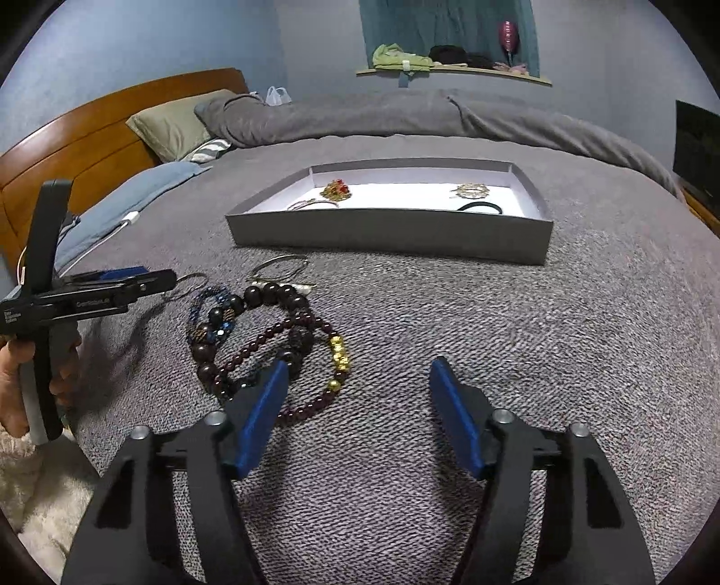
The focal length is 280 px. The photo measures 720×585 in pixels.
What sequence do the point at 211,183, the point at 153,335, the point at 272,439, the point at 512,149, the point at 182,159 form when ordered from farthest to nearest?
1. the point at 182,159
2. the point at 211,183
3. the point at 512,149
4. the point at 153,335
5. the point at 272,439

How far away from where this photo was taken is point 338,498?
3.82 inches

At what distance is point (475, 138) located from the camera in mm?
627

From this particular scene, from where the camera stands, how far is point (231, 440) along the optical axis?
6.5 centimetres

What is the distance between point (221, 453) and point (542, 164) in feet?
2.002

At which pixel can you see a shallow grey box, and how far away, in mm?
[392,234], 203 mm

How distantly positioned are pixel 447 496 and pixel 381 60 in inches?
100.25

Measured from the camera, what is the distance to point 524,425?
0.063 meters

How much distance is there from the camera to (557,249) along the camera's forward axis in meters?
0.186

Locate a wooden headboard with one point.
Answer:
[89,131]

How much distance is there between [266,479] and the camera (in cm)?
10.5

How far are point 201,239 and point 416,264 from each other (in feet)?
0.923

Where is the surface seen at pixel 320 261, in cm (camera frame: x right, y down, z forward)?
(-2.8, -2.6, 21.6)

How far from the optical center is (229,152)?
0.982 metres

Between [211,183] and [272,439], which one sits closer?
[272,439]

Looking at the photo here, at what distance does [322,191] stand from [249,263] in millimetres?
174

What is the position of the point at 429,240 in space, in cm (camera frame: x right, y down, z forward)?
(5.4, -4.0, 19.6)

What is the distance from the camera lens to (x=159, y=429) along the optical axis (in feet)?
0.391

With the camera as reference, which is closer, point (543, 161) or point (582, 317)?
point (582, 317)
